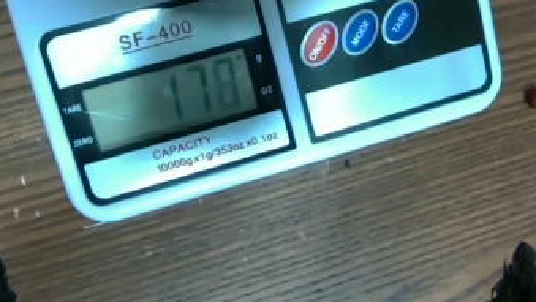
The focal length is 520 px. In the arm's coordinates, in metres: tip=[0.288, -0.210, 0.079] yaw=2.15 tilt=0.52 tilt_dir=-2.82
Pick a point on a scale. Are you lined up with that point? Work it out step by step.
Scale: at (225, 70)
Where the gripper would land: (226, 210)
Offset right in the picture ~ -0.002 m
Offset up in the picture ~ 0.048 m
Picture right, in the arm's axes = (cos(yaw), sin(yaw)) = (cos(2.15), sin(2.15)) = (-0.547, 0.837)
Picture up, in the arm's axes = (-sin(yaw), cos(yaw)) = (-0.837, -0.547)
Move = offset right * picture right + offset up * picture up = -0.002 * (-0.547, 0.837) + 0.048 * (-0.837, -0.547) = (-0.039, -0.028) m
New position = tip + move = (0.288, -0.210) + (-0.039, -0.028) = (0.249, -0.238) m
Length of the move = sqrt((-0.039)**2 + (-0.028)**2) = 0.048 m
Lined up (within 0.02 m)? 0.048 >= 0.02, so no
